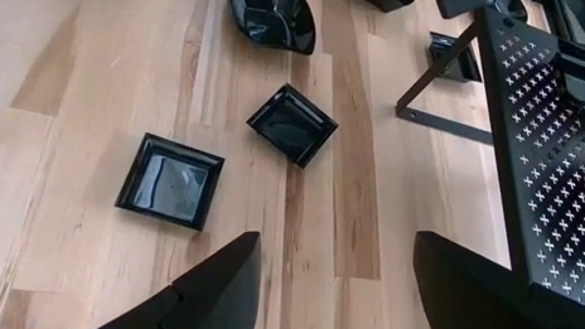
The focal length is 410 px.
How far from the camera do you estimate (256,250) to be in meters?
0.096

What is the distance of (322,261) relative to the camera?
0.329m

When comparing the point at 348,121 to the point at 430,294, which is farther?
the point at 348,121

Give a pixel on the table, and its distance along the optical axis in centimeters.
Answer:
(47,90), 31.7 centimeters

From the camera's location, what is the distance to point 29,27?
13.16 inches

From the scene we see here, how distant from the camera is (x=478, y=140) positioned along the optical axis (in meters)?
0.450

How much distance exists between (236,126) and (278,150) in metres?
0.042

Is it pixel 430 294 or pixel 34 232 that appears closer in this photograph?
pixel 430 294

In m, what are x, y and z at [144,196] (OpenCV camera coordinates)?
(-0.106, 0.023, 0.295)

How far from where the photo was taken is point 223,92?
0.368 meters

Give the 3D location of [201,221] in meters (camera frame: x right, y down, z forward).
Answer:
(-0.067, 0.042, 0.302)

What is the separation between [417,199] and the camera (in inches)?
15.26

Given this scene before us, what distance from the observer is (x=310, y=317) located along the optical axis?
30.7cm

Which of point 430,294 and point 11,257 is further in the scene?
point 11,257

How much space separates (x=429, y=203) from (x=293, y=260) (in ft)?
0.502

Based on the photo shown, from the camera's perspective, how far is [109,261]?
0.919ft

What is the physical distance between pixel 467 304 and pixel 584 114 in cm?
29.5

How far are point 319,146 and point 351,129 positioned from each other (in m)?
0.053
